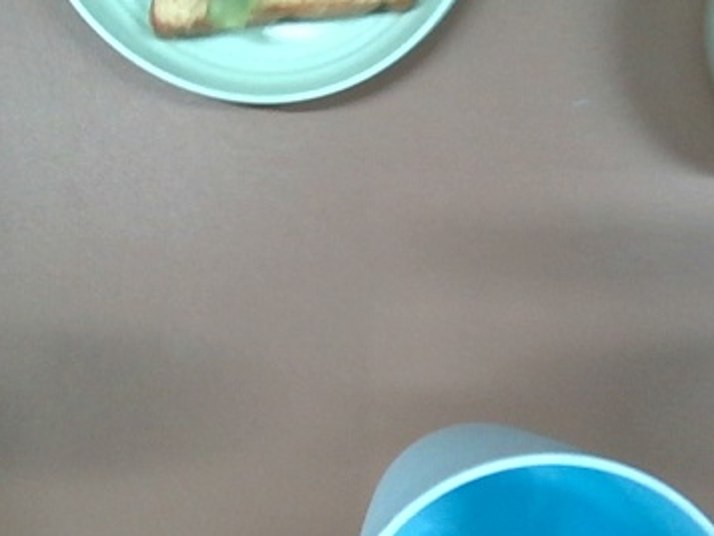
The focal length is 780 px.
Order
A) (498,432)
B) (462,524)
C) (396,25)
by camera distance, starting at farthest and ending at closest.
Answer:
1. (396,25)
2. (462,524)
3. (498,432)

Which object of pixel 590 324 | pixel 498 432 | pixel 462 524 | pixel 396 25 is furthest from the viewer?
pixel 590 324

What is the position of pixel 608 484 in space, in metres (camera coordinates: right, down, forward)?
(0.062, 0.053, 0.183)

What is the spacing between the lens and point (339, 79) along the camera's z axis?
0.360 meters

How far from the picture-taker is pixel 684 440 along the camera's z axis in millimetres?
392

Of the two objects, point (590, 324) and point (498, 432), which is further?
point (590, 324)

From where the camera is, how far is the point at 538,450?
0.142m

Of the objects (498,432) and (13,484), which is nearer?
(498,432)

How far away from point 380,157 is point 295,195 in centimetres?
4.4

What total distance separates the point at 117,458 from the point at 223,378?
0.070 meters

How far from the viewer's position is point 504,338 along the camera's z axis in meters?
0.387

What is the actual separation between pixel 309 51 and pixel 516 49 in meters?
0.096

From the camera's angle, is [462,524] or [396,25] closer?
[462,524]

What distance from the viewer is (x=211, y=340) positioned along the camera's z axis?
39.0 centimetres

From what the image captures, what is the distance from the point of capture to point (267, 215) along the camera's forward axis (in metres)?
0.382

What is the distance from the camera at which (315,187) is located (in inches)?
14.98

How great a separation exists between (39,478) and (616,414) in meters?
0.300

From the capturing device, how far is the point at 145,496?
1.312 ft

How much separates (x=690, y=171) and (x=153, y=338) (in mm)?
277

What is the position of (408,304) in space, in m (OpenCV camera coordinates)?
(0.026, 0.018, 0.386)

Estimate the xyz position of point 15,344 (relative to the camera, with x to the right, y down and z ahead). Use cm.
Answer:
(-16.9, 3.9, 39.2)

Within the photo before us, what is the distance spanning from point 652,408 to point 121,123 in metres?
0.299

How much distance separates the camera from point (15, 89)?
378mm
